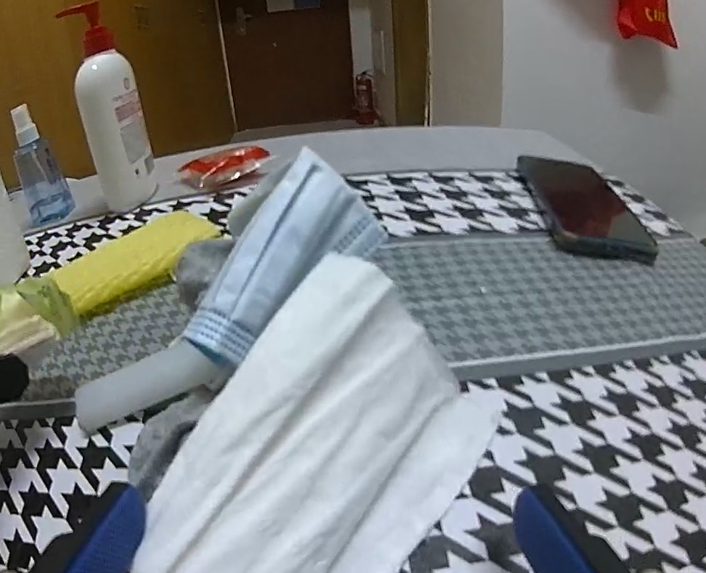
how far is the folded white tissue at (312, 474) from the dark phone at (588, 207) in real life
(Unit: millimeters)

They're about 279 mm apart.

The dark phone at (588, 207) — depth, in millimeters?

Around 290 mm.

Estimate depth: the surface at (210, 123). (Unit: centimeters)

Depth: 284.6 cm.

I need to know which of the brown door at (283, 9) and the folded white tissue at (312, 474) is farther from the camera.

The brown door is the farther one.

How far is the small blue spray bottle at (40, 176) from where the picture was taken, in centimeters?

It's roughly 35.3 cm from the lens.

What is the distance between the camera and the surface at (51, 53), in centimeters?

Maybe 103.3 cm.

